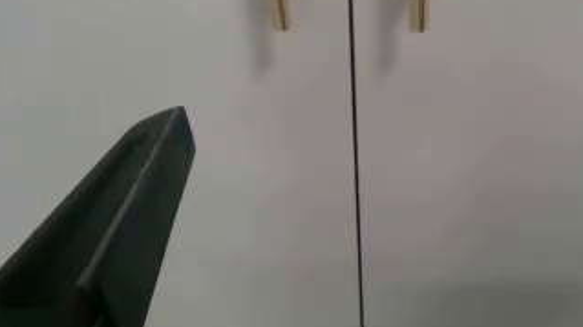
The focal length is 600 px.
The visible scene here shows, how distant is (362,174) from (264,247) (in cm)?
11.6

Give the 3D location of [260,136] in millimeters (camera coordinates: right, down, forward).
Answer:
(-20, -19, 412)

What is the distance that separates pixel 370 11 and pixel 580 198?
0.220m

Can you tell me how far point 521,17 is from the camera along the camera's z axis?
12.92 inches

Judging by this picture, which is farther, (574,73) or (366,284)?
(366,284)

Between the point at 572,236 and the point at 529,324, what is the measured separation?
12.8 cm

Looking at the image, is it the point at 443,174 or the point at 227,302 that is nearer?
the point at 443,174

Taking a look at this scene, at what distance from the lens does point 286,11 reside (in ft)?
1.091

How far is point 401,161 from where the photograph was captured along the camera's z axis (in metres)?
0.415

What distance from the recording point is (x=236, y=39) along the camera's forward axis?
0.362 meters

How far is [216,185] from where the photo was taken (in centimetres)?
44.9

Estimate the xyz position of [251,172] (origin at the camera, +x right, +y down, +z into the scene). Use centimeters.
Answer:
(-2.8, 0.6, 43.6)

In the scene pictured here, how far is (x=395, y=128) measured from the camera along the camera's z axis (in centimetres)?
39.5

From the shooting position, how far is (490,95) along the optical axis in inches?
14.51

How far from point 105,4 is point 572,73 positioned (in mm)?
283

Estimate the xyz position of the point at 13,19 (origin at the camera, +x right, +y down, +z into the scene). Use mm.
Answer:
(-161, -85, 368)

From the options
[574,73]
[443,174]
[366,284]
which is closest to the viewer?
[574,73]

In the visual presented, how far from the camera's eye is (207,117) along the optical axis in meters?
0.405

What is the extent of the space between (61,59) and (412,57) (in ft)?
0.708

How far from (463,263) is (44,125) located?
33.3 cm

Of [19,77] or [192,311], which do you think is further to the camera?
[192,311]

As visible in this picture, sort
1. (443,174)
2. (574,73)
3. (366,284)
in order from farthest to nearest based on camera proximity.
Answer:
(366,284), (443,174), (574,73)

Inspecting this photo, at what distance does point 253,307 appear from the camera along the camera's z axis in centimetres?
55.4
